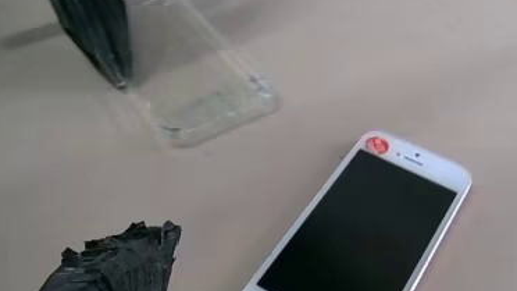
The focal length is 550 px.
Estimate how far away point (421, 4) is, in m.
0.343
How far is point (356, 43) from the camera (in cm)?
31.6
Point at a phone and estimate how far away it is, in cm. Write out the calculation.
Pixel: (355, 259)
Edges: (298, 218), (417, 285)
Apparent size = sqrt((417 - 298)^2 + (285 - 218)^2) = 137 px
True size: about 5.6 cm
Depth = focal length * true size / apparent size = 550 * 5.6 / 137 = 22.5 cm
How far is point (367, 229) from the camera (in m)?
0.231
